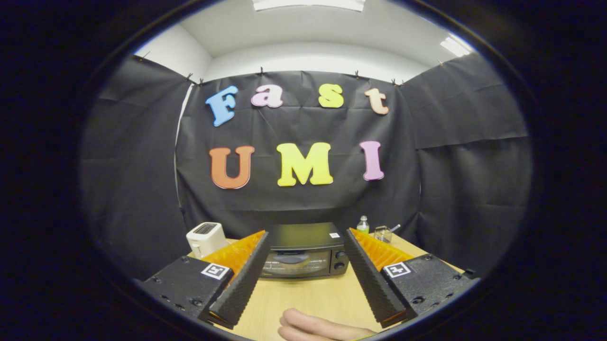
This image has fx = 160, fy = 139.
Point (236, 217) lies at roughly 94.3 cm from the camera.
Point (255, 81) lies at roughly 105.1 cm from the camera.
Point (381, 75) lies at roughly 117.6 cm from the camera.
